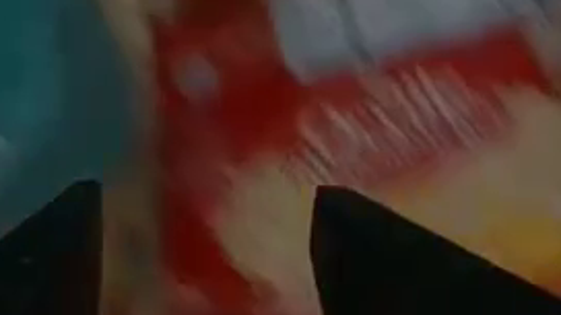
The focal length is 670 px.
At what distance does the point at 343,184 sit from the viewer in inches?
8.52

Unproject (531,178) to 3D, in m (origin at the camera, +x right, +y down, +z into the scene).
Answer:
(0.070, 0.005, 0.209)

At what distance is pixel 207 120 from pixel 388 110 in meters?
0.061

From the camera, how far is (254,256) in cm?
20.7

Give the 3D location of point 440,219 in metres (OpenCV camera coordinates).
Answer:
(0.044, 0.017, 0.205)

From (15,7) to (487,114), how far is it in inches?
7.40

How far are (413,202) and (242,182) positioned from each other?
0.173 ft

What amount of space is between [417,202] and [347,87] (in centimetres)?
4.7

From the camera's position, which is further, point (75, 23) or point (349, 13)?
point (349, 13)

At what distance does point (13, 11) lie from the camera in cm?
26.7

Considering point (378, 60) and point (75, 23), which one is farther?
point (378, 60)

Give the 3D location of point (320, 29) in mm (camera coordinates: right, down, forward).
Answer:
(14, -46, 244)

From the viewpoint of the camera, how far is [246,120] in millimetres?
233

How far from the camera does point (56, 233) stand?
0.081 metres

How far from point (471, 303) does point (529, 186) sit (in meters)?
0.146

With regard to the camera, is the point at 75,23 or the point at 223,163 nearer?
the point at 75,23

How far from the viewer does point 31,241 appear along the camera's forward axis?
0.078 metres

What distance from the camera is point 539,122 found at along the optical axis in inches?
8.58

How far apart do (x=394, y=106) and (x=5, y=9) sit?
0.166 m

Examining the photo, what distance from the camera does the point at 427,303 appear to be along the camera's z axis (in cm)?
7.5

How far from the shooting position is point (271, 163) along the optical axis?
22.3 cm
